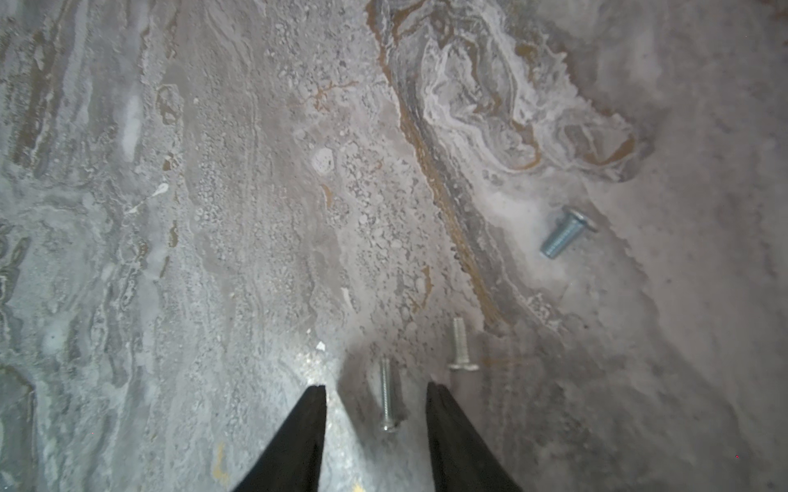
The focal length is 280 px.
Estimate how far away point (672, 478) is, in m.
0.079
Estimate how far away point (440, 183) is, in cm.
10.3
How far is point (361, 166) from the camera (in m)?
0.111
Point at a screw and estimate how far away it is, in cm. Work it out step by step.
Pixel: (576, 222)
Edge pixels: (558, 254), (583, 214)
Apparent span = √((583 − 558)² + (254 − 214)²) = 47 px
Real span ≈ 1.4 cm
Distance from the camera = focal length × real span / apparent span = 280 × 1.4 / 47 = 8.3 cm
